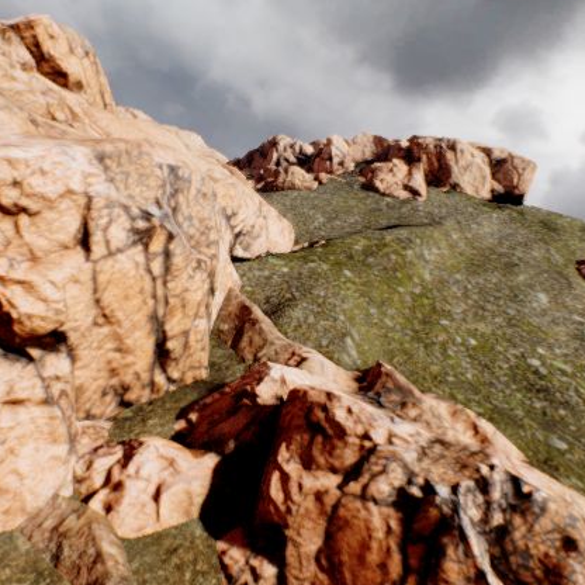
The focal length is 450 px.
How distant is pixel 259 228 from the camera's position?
51904mm

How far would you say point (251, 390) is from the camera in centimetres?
2640

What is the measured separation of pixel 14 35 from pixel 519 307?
61.1m

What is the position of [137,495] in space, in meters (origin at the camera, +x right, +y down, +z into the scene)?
(-7.10, 9.18, 20.42)

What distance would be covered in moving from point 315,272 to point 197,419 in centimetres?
2512

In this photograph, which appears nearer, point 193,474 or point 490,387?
point 193,474

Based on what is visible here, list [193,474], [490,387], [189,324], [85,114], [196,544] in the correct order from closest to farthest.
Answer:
[196,544] → [193,474] → [189,324] → [85,114] → [490,387]

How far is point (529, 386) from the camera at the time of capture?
140ft

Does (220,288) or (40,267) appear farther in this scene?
(220,288)

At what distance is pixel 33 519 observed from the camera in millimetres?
18569

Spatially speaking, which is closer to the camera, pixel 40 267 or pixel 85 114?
pixel 40 267

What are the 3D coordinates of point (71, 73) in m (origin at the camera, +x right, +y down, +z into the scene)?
(-21.34, -21.06, 40.75)

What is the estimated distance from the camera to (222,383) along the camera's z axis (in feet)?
104

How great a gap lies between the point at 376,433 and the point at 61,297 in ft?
53.1

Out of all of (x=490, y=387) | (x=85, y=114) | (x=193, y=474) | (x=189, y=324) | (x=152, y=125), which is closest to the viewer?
(x=193, y=474)

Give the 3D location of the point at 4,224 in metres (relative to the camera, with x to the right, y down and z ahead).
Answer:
(-12.89, -3.06, 19.08)

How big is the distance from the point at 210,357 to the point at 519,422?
24510 millimetres

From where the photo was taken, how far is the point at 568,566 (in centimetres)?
1789

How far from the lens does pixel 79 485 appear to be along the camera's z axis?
20780 millimetres

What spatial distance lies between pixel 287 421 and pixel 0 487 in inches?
512

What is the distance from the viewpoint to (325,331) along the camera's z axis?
129 feet

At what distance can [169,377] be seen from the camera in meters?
29.2

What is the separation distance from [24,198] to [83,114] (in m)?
21.7
